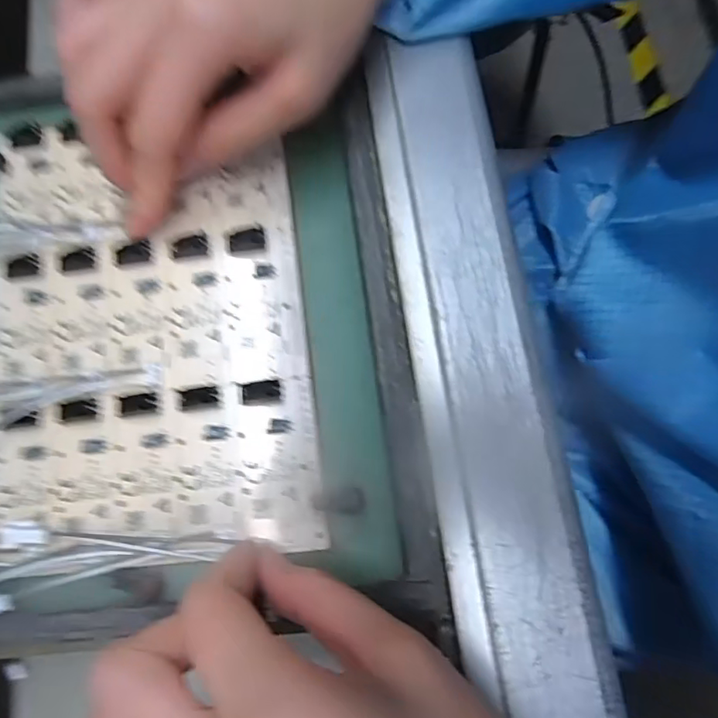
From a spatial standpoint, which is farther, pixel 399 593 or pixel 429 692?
pixel 399 593

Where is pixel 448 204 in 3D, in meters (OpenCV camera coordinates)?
(0.033, -0.062, 0.238)

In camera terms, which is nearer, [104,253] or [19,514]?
[19,514]

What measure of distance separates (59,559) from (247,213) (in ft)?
0.514

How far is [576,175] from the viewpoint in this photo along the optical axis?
0.454 metres

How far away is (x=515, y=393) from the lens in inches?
8.52

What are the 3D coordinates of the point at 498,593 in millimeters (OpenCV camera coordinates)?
(44, 80, 197)

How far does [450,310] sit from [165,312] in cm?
11.4

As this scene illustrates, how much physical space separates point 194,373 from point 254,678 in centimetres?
12.1

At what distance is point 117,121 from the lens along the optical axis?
0.197 m

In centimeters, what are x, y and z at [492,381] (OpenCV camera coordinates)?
(4.6, 0.9, 21.8)

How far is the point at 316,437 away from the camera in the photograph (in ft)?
0.703

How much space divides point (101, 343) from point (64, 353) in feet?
0.052

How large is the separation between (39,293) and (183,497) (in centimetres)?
10.7

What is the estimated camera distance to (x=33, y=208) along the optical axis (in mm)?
228

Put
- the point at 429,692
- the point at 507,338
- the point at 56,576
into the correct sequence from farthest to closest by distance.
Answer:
the point at 507,338 → the point at 56,576 → the point at 429,692

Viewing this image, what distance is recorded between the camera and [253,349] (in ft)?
0.721

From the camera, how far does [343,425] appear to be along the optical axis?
21.8 centimetres

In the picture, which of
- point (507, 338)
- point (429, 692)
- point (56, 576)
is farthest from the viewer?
point (507, 338)

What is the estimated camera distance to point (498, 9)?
25.7 cm

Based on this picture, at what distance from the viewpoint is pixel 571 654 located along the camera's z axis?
19.2 cm
